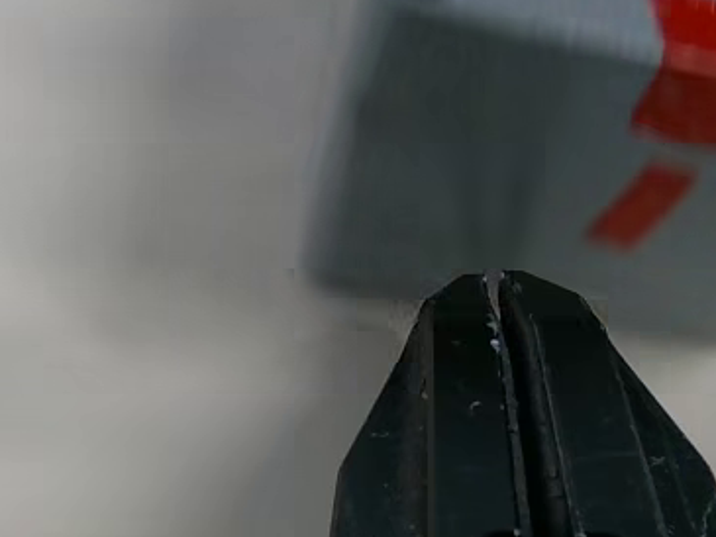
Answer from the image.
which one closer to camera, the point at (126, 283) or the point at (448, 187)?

the point at (448, 187)

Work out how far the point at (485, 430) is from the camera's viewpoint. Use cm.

approximately 6.5 cm

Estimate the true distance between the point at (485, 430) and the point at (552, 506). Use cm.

approximately 0.8 cm

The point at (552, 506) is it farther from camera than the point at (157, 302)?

no

